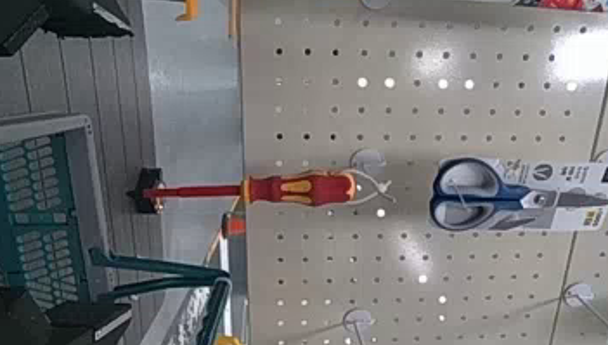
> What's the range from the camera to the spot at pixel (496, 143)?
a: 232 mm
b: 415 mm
b
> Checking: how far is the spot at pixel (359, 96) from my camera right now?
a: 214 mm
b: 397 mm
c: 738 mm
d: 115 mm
b
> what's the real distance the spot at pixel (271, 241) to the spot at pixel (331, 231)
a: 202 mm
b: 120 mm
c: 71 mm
c
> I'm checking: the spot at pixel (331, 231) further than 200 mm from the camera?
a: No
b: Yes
b
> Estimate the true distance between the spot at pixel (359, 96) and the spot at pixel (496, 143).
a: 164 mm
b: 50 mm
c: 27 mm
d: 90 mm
a
